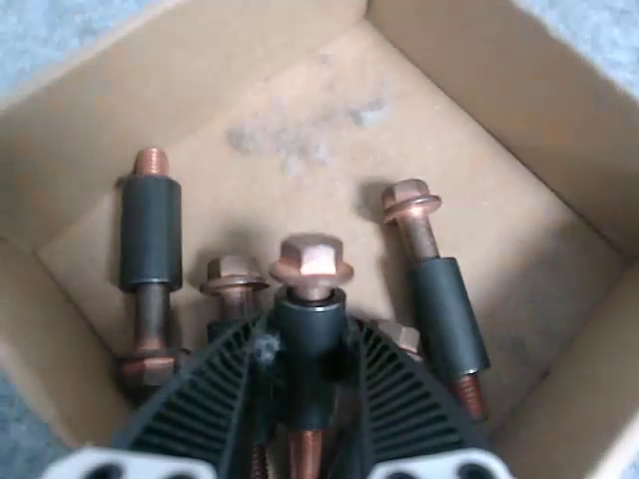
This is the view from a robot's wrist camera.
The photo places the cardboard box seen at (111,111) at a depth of 12.7 centimeters.
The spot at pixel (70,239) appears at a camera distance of 15.0 centimeters.
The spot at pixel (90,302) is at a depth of 14.4 centimeters.
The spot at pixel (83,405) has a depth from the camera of 10.1 centimeters.
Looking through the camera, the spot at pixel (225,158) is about 16.2 centimeters away.
